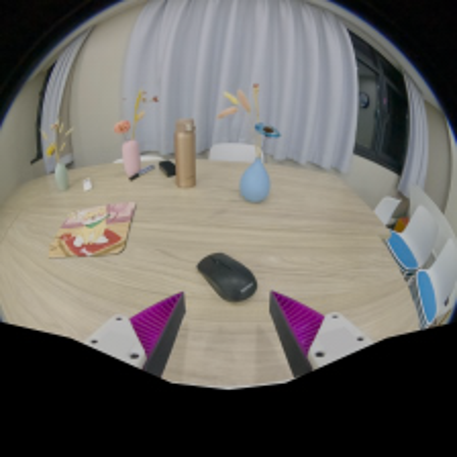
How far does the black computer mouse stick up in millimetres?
about 30 millimetres
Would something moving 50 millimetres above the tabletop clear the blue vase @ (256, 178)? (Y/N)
N
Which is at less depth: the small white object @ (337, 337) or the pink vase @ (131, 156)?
the small white object
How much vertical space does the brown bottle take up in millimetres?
about 206 millimetres
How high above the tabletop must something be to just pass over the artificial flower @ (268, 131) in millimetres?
about 216 millimetres
